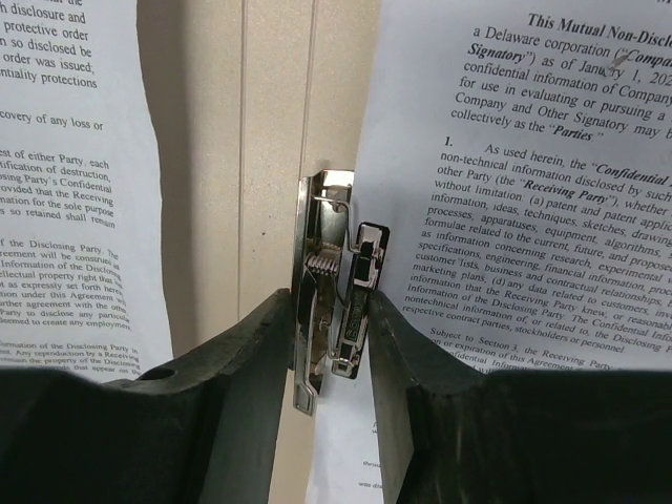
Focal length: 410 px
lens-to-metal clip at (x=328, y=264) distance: 5.5 in
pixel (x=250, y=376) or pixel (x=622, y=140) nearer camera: Pixel (x=250, y=376)
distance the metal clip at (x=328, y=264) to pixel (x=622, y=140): 3.7 in
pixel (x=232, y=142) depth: 5.3 in
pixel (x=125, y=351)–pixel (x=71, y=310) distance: 1.1 in
